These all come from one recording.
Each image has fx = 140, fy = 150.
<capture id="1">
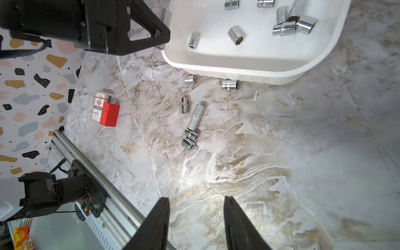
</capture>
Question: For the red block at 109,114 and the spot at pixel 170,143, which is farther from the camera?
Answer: the red block at 109,114

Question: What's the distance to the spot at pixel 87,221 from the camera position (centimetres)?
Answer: approx. 41.4 cm

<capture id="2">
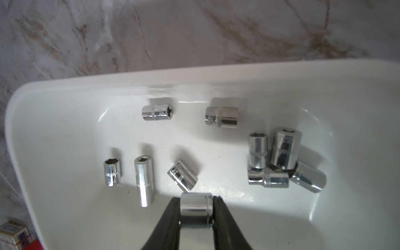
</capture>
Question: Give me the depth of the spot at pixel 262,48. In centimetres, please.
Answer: approx. 10.6 cm

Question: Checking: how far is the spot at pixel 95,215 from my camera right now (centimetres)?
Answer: approx. 15.7 cm

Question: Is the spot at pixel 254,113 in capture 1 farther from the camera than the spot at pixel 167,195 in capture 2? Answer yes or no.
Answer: yes

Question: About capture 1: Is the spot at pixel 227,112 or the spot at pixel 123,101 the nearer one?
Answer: the spot at pixel 227,112

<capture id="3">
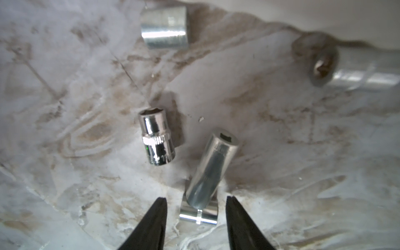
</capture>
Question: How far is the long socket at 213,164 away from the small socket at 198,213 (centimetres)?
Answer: approx. 4.0 cm

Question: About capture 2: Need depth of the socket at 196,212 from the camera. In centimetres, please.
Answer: approx. 7.9 cm

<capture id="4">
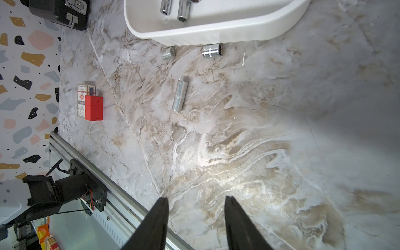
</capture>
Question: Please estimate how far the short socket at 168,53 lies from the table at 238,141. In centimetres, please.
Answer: approx. 17.8 cm

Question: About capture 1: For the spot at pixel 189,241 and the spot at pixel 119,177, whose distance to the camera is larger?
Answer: the spot at pixel 119,177

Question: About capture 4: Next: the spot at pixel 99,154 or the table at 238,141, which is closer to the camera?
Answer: the table at 238,141

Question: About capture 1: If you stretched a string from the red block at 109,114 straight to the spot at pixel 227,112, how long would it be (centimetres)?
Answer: approx. 31.9 cm

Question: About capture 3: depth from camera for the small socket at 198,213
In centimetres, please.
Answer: approx. 9.6 cm

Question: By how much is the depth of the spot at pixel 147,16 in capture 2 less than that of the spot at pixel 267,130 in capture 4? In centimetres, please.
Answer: 6.2 cm

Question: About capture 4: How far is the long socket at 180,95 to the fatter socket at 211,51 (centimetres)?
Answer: approx. 7.9 cm

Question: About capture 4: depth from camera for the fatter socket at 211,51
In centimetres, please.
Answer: approx. 20.3 cm

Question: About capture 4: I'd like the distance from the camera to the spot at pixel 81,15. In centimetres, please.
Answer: approx. 36.6 cm

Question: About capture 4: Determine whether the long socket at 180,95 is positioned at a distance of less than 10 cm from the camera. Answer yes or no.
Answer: no

